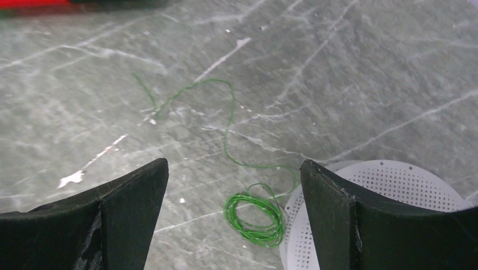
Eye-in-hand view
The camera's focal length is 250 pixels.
In the left-right direction, the white perforated spool at (399, 180) is displaced from the claw by 166 mm to the right.
